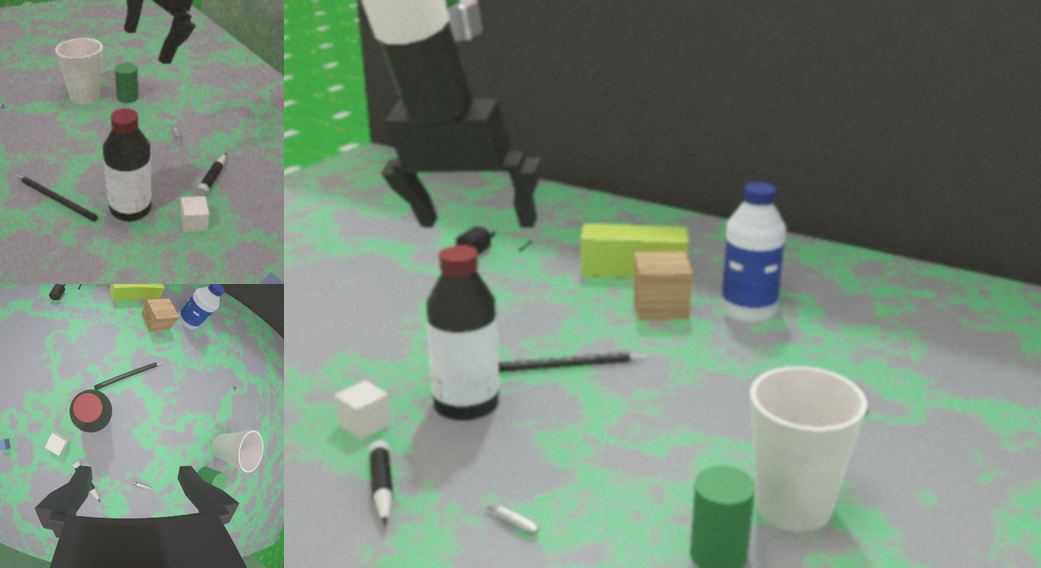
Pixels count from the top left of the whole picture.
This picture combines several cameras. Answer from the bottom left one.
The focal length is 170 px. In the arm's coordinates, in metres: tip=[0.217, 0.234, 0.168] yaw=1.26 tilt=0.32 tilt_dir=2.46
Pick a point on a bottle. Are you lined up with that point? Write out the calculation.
Bottle: at (90, 410)
Going straight down, the gripper lands at: (115, 443)
Gap right in the picture ≈ -0.036 m
Gap up in the picture ≈ 0.050 m
Picture right, in the arm's axes = (cos(yaw), sin(yaw)) = (cos(1.26), sin(1.26)) = (0.306, 0.952)
Picture up, in the arm's axes = (-sin(yaw), cos(yaw)) = (-0.952, 0.306)
Move = gap right · picture right + gap up · picture up = -0.036 · (0.306, 0.952) + 0.050 · (-0.952, 0.306) = (-0.059, -0.019) m
Target = tip + move = (0.217, 0.234) + (-0.059, -0.019) = (0.158, 0.215) m
Distance to move = √((-0.059)² + (-0.019)²) = 0.062 m
Lined up (within 0.02 m)? 0.062 ≥ 0.02, so no
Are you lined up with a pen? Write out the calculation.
Pen: at (126, 375)
Going straight down, the gripper lands at: (115, 443)
Gap right in the picture ≈ 0.017 m
Gap up in the picture ≈ 0.127 m
Picture right, in the arm's axes = (cos(yaw), sin(yaw)) = (cos(1.26), sin(1.26)) = (0.306, 0.952)
Picture up, in the arm's axes = (-sin(yaw), cos(yaw)) = (-0.952, 0.306)
Move = gap right · picture right + gap up · picture up = 0.017 · (0.306, 0.952) + 0.127 · (-0.952, 0.306) = (-0.116, 0.055) m
Target = tip + move = (0.217, 0.234) + (-0.116, 0.055) = (0.101, 0.289) m
Distance to move = √((-0.116)² + 0.055²) = 0.128 m
Lined up (within 0.02 m)? 0.128 ≥ 0.02, so no
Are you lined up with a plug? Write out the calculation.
Plug: at (142, 485)
Going straight down, the gripper lands at: (115, 443)
Gap right in the picture ≈ 0.051 m
Gap up in the picture ≈ -0.082 m
Picture right, in the arm's axes = (cos(yaw), sin(yaw)) = (cos(1.26), sin(1.26)) = (0.306, 0.952)
Picture up, in the arm's axes = (-sin(yaw), cos(yaw)) = (-0.952, 0.306)
Move = gap right · picture right + gap up · picture up = 0.051 · (0.306, 0.952) + (-0.082) · (-0.952, 0.306) = (0.094, 0.023) m
Target = tip + move = (0.217, 0.234) + (0.094, 0.023) = (0.311, 0.257) m
Distance to move = √(0.094² + 0.023²) = 0.097 m
Lined up (within 0.02 m)? 0.097 ≥ 0.02, so no
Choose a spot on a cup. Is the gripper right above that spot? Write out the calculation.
Cup: at (232, 449)
Going straight down, the gripper lands at: (115, 443)
Gap right in the picture ≈ 0.207 m
Gap up in the picture ≈ -0.008 m
Picture right, in the arm's axes = (cos(yaw), sin(yaw)) = (cos(1.26), sin(1.26)) = (0.306, 0.952)
Picture up, in the arm's axes = (-sin(yaw), cos(yaw)) = (-0.952, 0.306)
Move = gap right · picture right + gap up · picture up = 0.207 · (0.306, 0.952) + (-0.008) · (-0.952, 0.306) = (0.071, 0.195) m
Target = tip + move = (0.217, 0.234) + (0.071, 0.195) = (0.288, 0.429) m
Distance to move = √(0.071² + 0.195²) = 0.208 m
Lined up (within 0.02 m)? 0.208 ≥ 0.02, so no
